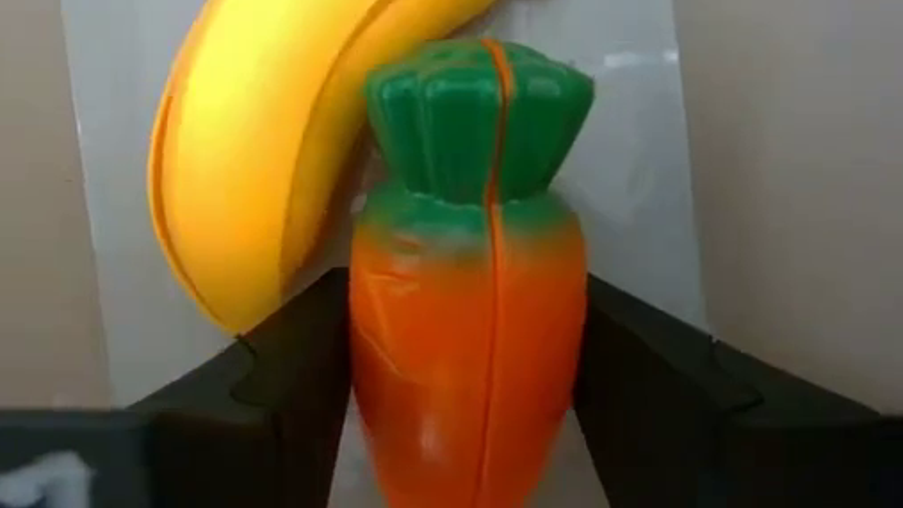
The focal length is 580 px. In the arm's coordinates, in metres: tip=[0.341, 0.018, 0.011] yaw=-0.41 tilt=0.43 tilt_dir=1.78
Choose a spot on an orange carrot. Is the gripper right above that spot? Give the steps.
Orange carrot: at (469, 332)
Going straight down, the gripper lands at: (454, 290)
Offset right in the picture ≈ 0.007 m
Offset up in the picture ≈ 0.001 m
Picture right, in the arm's axes = (cos(yaw), sin(yaw)) = (cos(-0.41), sin(-0.41)) = (0.917, -0.399)
Picture up, in the arm's axes = (-sin(yaw), cos(yaw)) = (0.399, 0.917)
Move = offset right * picture right + offset up * picture up = 0.007 * (0.917, -0.399) + 0.001 * (0.399, 0.917) = (0.007, -0.002) m
Goal = tip + move = (0.341, 0.018) + (0.007, -0.002) = (0.348, 0.016) m
Length of the move = sqrt(0.007^2 + (-0.002)^2) = 0.007 m
Lined up (within 0.02 m)? 0.007 < 0.02, so yes
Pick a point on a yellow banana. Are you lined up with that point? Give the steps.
Yellow banana: at (289, 98)
Going straight down, the gripper lands at: (454, 290)
Offset right in the picture ≈ -0.020 m
Offset up in the picture ≈ 0.033 m
Picture right, in the arm's axes = (cos(yaw), sin(yaw)) = (cos(-0.41), sin(-0.41)) = (0.917, -0.399)
Picture up, in the arm's axes = (-sin(yaw), cos(yaw)) = (0.399, 0.917)
Move = offset right * picture right + offset up * picture up = -0.020 * (0.917, -0.399) + 0.033 * (0.399, 0.917) = (-0.005, 0.038) m
Goal = tip + move = (0.341, 0.018) + (-0.005, 0.038) = (0.336, 0.056) m
Length of the move = sqrt((-0.005)^2 + 0.038^2) = 0.038 m
Lined up (within 0.02 m)? 0.038 >= 0.02, so no
